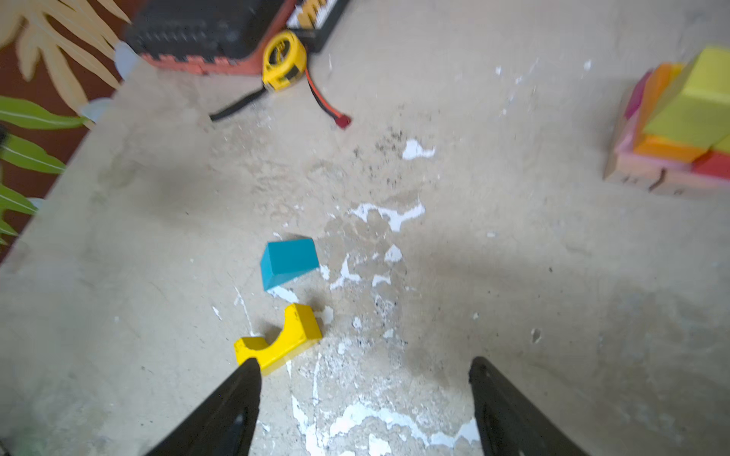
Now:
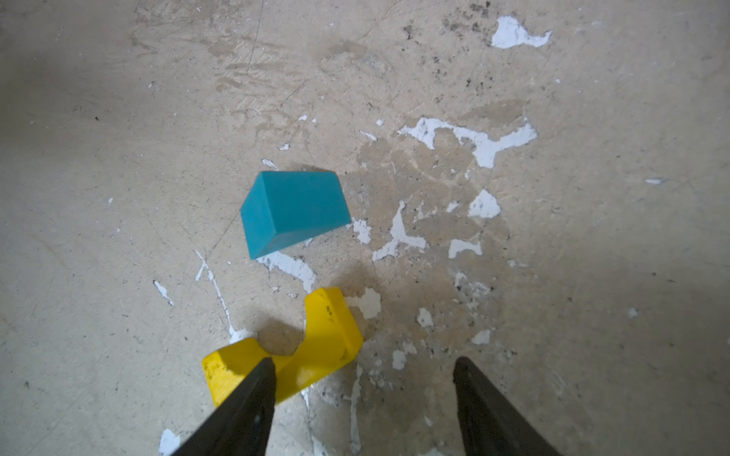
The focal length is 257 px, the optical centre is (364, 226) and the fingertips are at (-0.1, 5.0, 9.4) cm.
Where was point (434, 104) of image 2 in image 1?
[368, 195]
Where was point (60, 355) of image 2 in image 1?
[161, 350]
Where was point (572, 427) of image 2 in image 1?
[437, 387]
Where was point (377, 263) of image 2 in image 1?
[332, 291]
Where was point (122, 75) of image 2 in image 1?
[201, 187]
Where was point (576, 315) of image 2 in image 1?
[443, 319]
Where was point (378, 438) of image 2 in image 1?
[328, 396]
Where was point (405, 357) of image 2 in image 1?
[345, 346]
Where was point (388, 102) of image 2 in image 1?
[343, 195]
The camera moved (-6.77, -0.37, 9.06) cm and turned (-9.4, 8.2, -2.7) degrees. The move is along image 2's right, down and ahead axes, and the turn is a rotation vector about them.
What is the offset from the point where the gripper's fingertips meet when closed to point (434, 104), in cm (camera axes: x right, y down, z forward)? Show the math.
In image 1: (368, 195)
Lens distortion: small
With the camera's turn undone = (368, 195) rotated by (9.4, -8.2, 2.7) degrees = (333, 150)
Shift in x = 333 - 434 = -101 px
Pixels from centre = 333 - 364 = -31 px
Depth = (focal length · move right - pixels from centre · move ahead) / shift = (257 · (-6.77) - (-31) · 9.06) / (-101) = (-1739.89 - (-280.86)) / (-101) = -1459.03 / (-101) = 14.4 cm
Right of the camera ≈ 3.9 cm
Down from the camera ≈ -6.5 cm
Offset = (right, down, depth) - fingertips = (3.9, -6.5, 14.4) - (-0.1, 5.0, 9.4) = (4.0, -11.5, 5.0) cm
Between the fingers? no
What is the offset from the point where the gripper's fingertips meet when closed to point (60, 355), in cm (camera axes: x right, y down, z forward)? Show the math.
In image 1: (161, 350)
Lens distortion: small
With the camera's turn undone = (161, 350) rotated by (9.4, -8.2, 2.7) degrees = (105, 303)
Shift in y = 303 - 355 = -52 px
Pixels from centre = 303 - 226 = 77 px
Depth = (focal length · move down - pixels from centre · move ahead) / shift = (257 · (-0.37) - 77 · 9.06) / (-52) = (-95.09 - 697.62) / (-52) = -792.71 / (-52) = 15.2 cm
Right of the camera ≈ -18.1 cm
Down from the camera ≈ 7.1 cm
Offset = (right, down, depth) - fingertips = (-18.1, 7.1, 15.2) - (-0.1, 5.0, 9.4) = (-18.0, 2.1, 5.8) cm
Between the fingers? no
